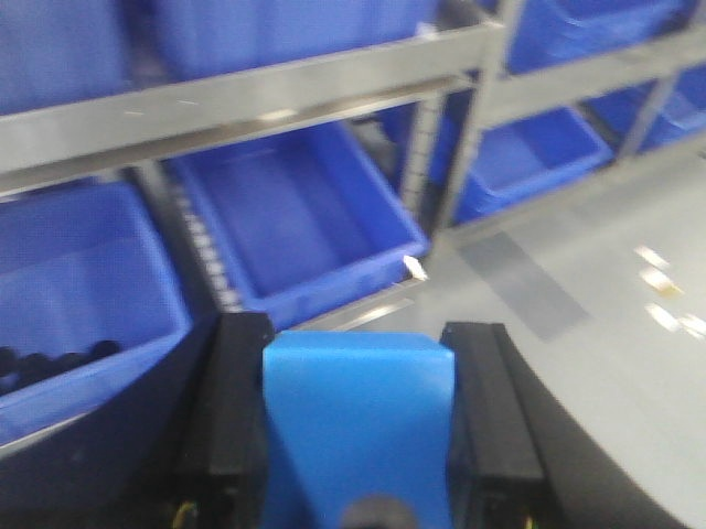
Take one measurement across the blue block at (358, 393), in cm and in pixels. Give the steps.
Physical size ~ 3.1 cm
Edge pixels: (357, 499), (359, 333)
Apparent size = sqrt((359 - 357)**2 + (499 - 333)**2) = 166 px
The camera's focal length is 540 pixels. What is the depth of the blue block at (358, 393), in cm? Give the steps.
Distance from the camera = focal length * physical size / apparent size = 540 * 3.1 / 166 = 10.1 cm
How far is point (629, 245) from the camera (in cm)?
161.5
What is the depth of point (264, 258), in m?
1.013
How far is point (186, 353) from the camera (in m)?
0.096
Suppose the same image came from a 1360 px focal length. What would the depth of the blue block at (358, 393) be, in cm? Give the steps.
Distance from the camera = focal length * physical size / apparent size = 1360 * 3.1 / 166 = 25.4 cm
